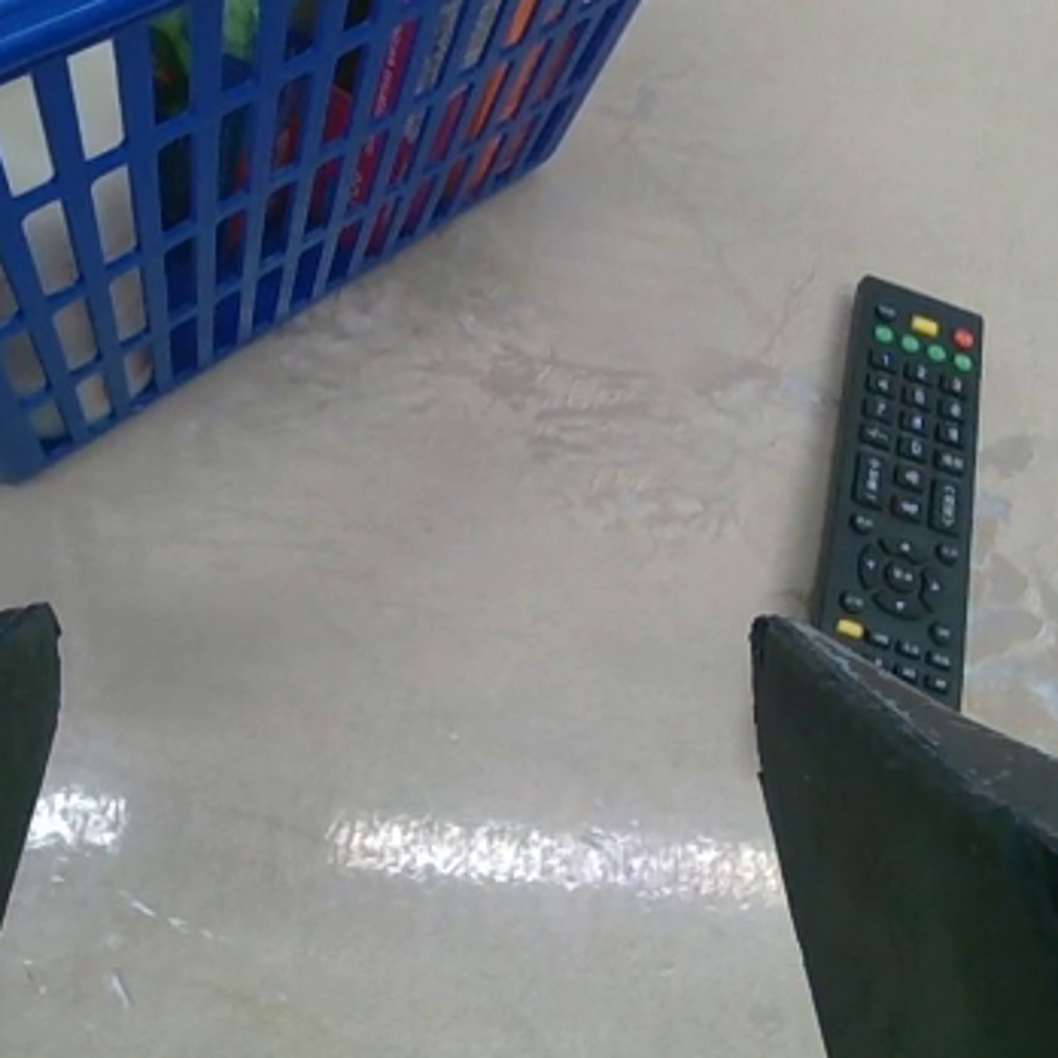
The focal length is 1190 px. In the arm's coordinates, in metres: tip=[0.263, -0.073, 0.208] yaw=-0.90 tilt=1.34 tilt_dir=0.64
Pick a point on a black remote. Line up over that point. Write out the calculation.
Black remote: pixel (910, 405)
Going straight down, the gripper lands at: (319, 885)
Gap right in the picture ≈ 0.188 m
Gap up in the picture ≈ 0.155 m
Picture right, in the arm's axes = (cos(yaw), sin(yaw)) = (cos(-0.90), sin(-0.90)) = (0.622, -0.783)
Picture up, in the arm's axes = (-sin(yaw), cos(yaw)) = (0.783, 0.622)
Move = gap right × picture right + gap up × picture up = 0.188 × (0.622, -0.783) + 0.155 × (0.783, 0.622) = (0.238, -0.051) m
Goal = tip + move = (0.263, -0.073) + (0.238, -0.051) = (0.501, -0.124) m
Length of the move = √(0.238² + (-0.051)²) = 0.243 m
Lined up to begin with (within 0.02 m)? 0.243 ≥ 0.02, so no
